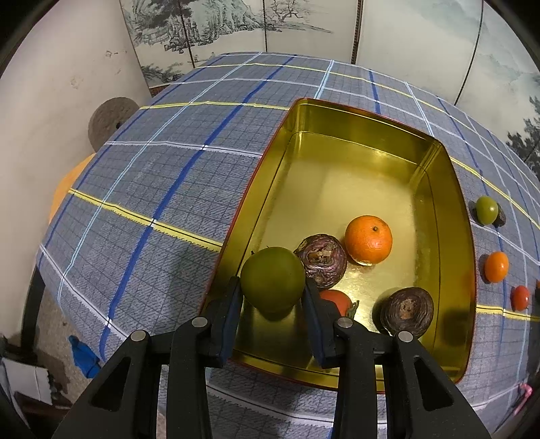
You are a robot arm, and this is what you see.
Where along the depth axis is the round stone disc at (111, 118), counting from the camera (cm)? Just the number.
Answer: 94.8
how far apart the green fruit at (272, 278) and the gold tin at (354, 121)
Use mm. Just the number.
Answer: 190
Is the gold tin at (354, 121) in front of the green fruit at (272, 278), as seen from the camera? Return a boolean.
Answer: false
